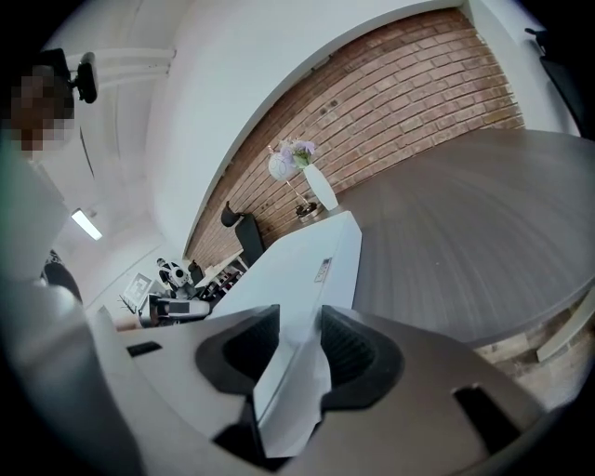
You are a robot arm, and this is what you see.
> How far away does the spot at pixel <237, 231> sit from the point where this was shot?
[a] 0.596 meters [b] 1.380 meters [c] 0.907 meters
[b]
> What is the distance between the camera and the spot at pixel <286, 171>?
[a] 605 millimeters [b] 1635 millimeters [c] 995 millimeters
[a]
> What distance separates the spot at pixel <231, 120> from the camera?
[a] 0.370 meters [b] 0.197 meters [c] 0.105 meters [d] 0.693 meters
[d]
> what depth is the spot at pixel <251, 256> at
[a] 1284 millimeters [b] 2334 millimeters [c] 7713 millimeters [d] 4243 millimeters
[a]
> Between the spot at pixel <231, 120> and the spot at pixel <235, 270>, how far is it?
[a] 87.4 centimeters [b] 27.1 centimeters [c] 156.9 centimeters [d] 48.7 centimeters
[c]
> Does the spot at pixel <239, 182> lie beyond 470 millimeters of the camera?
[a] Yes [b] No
[a]
